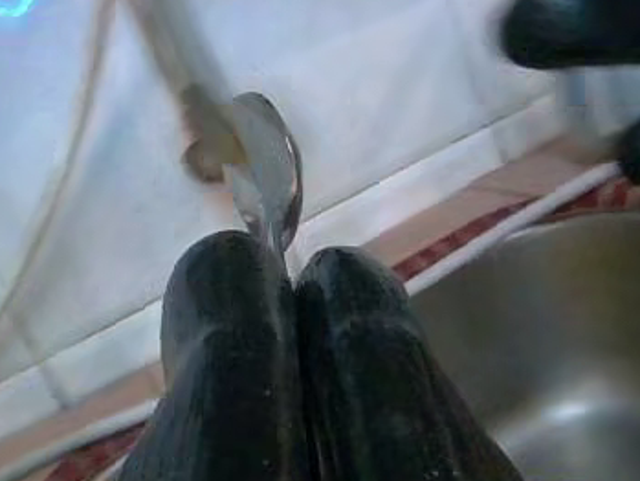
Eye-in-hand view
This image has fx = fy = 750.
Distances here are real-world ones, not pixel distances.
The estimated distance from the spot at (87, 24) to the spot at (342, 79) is 17.8 centimeters.
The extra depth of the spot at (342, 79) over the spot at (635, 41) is 37.9 centimeters.
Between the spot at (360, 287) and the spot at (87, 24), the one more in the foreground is the spot at (360, 287).
